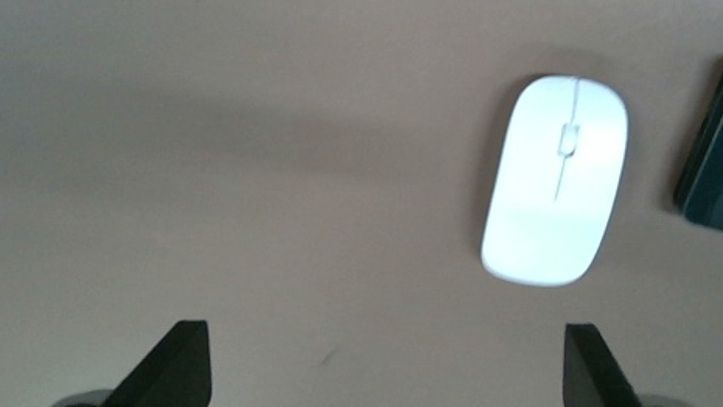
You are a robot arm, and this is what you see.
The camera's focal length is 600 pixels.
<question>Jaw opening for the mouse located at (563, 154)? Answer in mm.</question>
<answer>55 mm</answer>
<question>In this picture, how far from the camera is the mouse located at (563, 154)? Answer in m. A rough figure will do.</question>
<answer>0.28 m</answer>
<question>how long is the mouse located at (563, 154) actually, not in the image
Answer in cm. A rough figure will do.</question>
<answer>11 cm</answer>
